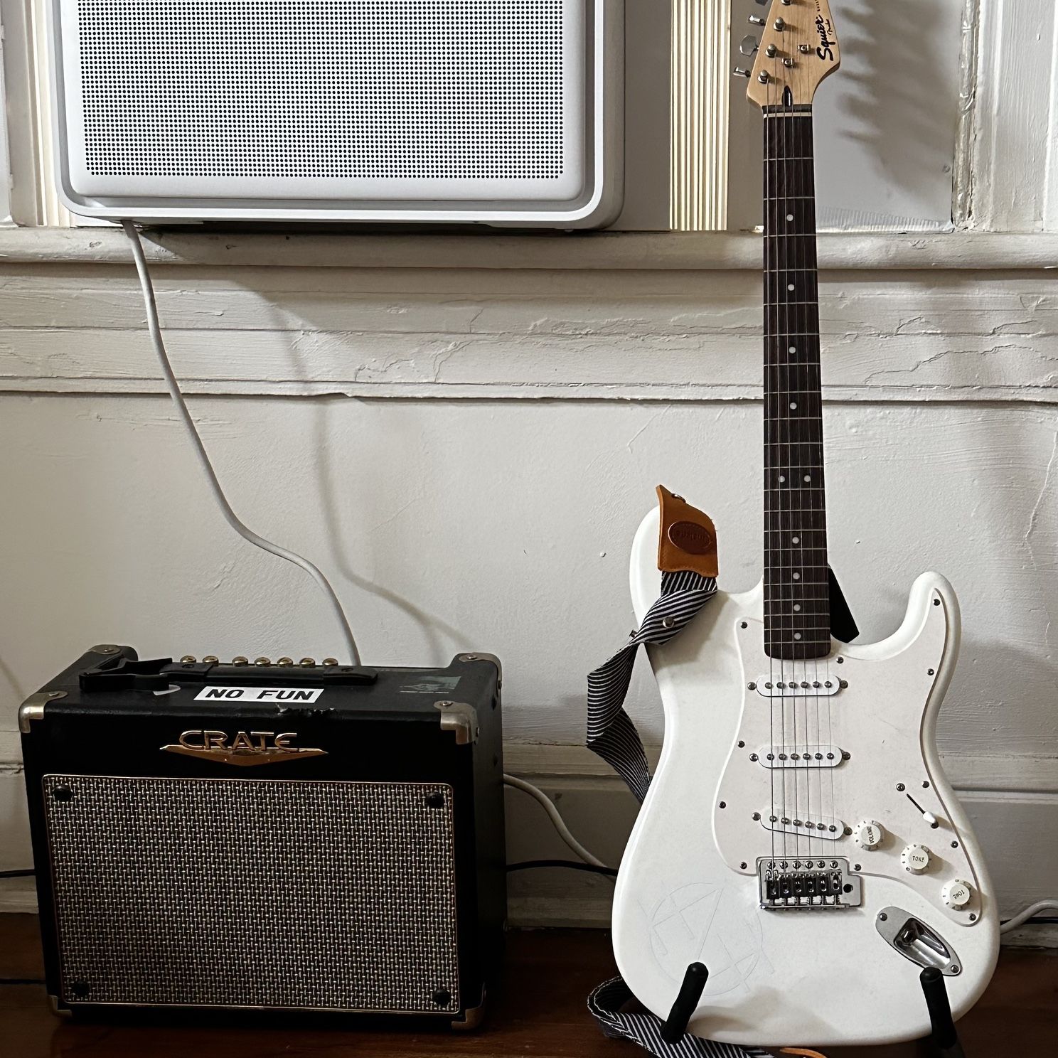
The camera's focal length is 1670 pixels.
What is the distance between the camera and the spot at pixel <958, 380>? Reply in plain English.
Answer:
Looks like 1.51 m.
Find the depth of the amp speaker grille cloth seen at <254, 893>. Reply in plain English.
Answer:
1.39 m from the camera.
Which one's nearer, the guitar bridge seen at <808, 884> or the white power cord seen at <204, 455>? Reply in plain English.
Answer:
the guitar bridge
